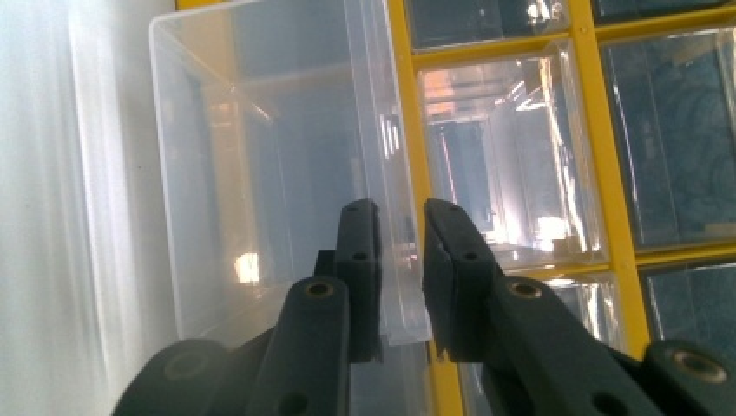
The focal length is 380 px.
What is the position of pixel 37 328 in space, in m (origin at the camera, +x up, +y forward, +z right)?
(-0.031, 0.097, -0.085)

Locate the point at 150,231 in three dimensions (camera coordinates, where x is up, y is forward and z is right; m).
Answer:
(-0.009, 0.146, -0.084)

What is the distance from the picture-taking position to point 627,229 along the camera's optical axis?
0.191 metres

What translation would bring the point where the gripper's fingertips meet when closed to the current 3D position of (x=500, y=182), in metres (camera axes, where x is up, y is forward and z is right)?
(0.022, 0.089, 0.063)

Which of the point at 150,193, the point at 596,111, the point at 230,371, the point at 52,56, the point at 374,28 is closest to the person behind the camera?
the point at 230,371

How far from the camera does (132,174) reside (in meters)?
0.141

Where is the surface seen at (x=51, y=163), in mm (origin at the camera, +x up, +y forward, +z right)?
(13, 108, -91)

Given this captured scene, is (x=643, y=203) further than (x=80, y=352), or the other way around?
(x=643, y=203)

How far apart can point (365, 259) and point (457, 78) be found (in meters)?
0.156

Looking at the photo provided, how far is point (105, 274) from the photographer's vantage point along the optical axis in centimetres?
12.1

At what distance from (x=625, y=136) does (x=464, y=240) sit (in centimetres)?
18.1

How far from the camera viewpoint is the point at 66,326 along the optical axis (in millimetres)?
105

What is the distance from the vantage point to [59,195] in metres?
0.109

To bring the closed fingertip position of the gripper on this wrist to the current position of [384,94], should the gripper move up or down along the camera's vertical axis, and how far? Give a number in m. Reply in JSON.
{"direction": "up", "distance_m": 0.035}

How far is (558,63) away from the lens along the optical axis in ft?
0.662

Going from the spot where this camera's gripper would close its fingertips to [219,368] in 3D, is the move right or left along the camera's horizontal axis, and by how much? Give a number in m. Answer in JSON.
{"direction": "left", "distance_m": 0.031}

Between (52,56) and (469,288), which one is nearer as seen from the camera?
(469,288)

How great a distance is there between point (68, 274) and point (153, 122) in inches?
2.94

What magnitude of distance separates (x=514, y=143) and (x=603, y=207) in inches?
2.17

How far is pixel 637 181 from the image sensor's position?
8.11 inches

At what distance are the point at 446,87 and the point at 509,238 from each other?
0.287 feet

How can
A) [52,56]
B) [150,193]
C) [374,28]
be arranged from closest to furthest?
[374,28], [52,56], [150,193]

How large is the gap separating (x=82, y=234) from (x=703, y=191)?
0.958 ft

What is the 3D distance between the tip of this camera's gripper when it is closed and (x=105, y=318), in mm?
96

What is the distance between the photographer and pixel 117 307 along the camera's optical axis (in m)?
0.124

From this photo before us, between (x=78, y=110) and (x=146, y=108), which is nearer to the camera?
(x=78, y=110)

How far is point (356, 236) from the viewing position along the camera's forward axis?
85 mm
